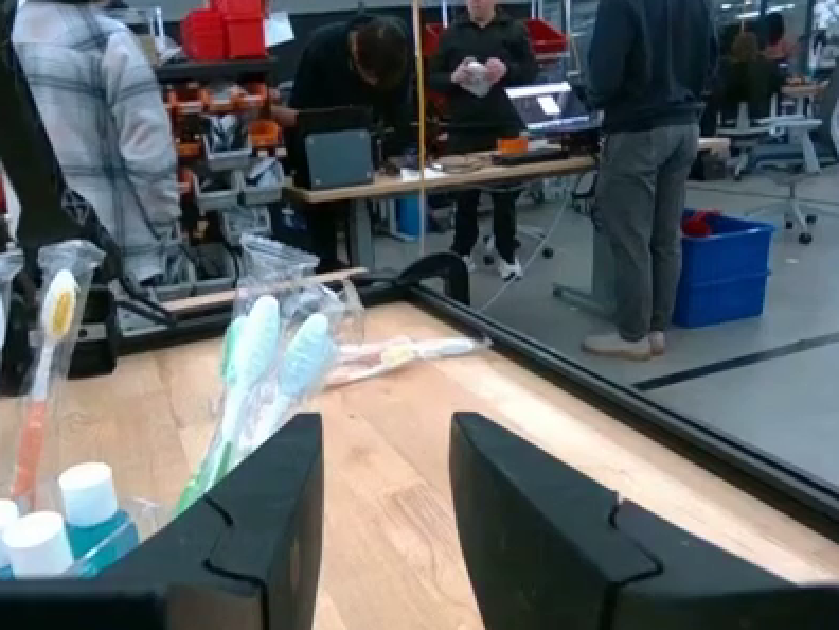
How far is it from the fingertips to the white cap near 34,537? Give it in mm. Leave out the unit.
200
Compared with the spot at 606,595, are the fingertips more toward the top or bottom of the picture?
top
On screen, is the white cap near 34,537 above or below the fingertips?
below
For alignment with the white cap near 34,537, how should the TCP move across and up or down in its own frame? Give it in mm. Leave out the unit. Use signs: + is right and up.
-119, -111
